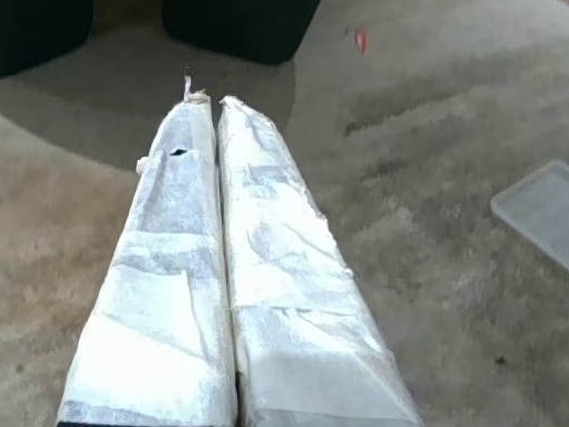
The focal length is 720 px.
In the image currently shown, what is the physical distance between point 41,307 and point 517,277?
63.3 cm

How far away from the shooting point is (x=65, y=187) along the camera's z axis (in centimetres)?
97.2

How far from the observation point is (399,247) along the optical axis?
3.379 ft

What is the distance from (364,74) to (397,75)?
60 millimetres

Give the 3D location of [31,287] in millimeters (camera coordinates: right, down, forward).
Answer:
(-314, 94, 852)

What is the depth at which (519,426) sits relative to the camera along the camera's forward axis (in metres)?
0.885

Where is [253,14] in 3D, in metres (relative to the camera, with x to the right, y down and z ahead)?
(-0.054, -0.331, 1.178)

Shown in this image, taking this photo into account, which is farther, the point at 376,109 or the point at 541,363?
the point at 376,109

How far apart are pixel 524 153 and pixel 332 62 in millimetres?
348

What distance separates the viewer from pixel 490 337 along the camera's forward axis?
96.1 cm

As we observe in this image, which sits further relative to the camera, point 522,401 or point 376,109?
point 376,109

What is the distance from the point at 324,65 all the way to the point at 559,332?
57.6 cm

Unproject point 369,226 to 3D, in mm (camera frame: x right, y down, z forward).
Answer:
(114, 17, 1044)

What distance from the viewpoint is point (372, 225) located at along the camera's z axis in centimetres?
104.8

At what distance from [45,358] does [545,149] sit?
86.4 centimetres

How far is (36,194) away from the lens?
0.952 m

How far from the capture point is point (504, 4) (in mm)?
1558

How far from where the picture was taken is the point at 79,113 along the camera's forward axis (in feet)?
3.535

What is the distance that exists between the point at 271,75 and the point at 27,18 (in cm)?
43.0

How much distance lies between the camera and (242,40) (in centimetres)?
122.3
